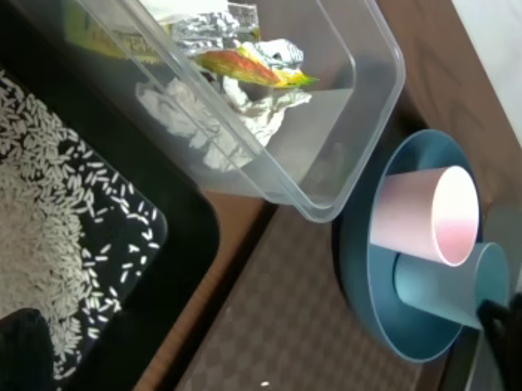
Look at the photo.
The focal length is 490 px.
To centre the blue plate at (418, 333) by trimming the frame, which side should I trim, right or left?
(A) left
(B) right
A
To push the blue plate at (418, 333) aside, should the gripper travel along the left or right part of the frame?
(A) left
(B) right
B
